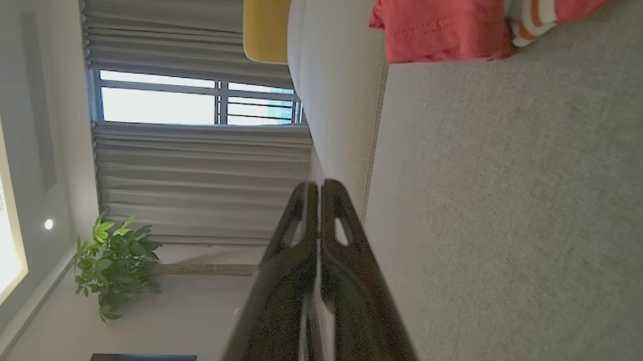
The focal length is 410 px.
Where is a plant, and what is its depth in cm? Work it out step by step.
Pixel: (115, 258)
Endpoints: (114, 319), (117, 228)
Apparent span = √((117 - 114)² + (319 - 228)²) = 91 px
Actual span ≈ 71.4 cm
Distance = focal length × actual span / apparent span = 410 × 71.4 / 91 = 321.7 cm
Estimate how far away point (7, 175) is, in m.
2.979
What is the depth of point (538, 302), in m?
0.163
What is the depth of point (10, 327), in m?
2.964
